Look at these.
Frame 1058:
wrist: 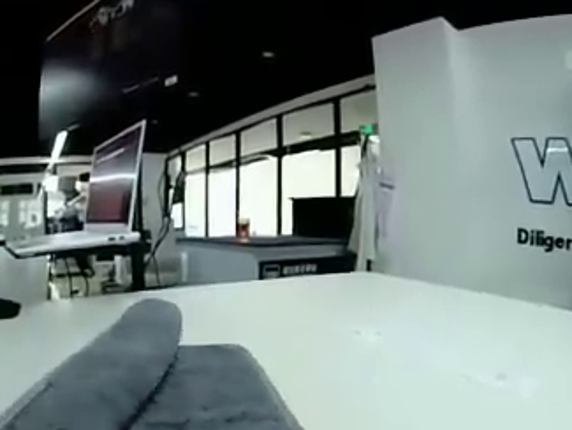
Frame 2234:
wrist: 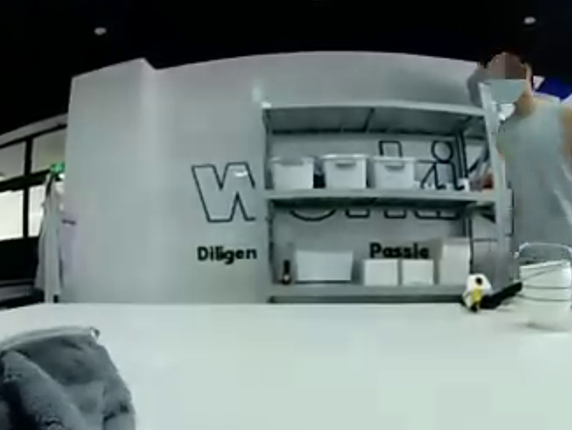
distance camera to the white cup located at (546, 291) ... 0.59 m
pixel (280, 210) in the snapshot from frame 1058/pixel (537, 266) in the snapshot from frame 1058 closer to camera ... pixel (537, 266) in the snapshot from frame 1058
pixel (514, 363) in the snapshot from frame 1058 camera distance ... 0.39 m
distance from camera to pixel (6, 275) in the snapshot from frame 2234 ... 3.18 m
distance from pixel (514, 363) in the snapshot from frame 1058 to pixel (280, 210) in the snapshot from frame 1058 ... 4.52 m
